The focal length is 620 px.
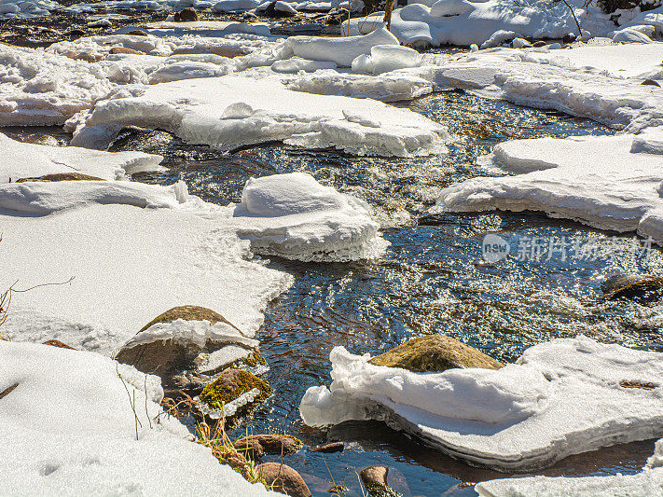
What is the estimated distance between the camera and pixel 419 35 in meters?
14.1

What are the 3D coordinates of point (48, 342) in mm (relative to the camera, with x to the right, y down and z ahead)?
(-1456, 484, 3174)

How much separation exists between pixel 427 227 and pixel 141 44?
32.1 feet

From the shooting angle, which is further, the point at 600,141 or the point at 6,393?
the point at 600,141

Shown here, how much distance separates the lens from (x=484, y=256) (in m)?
4.60

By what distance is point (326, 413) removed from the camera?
9.63 ft

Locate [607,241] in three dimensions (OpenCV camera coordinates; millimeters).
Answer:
(2116, -57, 4843)

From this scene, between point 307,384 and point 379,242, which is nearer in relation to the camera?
point 307,384

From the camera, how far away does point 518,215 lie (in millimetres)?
5334

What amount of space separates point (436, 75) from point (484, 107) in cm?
174

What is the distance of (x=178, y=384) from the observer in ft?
10.4

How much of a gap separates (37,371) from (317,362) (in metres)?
1.46

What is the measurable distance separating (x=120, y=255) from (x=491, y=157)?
13.4 ft

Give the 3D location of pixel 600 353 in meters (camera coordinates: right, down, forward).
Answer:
(1.38, 0.54, 3.24)

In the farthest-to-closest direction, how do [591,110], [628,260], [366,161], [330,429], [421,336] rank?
[591,110], [366,161], [628,260], [421,336], [330,429]

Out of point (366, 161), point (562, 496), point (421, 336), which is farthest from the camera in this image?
point (366, 161)

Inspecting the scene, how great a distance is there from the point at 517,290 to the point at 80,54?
398 inches

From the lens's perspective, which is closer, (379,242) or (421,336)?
(421,336)

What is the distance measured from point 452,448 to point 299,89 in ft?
24.7

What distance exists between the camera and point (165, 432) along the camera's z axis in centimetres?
239

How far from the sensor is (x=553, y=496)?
7.58 feet

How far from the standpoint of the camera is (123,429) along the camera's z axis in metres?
2.28

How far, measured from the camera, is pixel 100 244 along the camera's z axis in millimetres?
4383
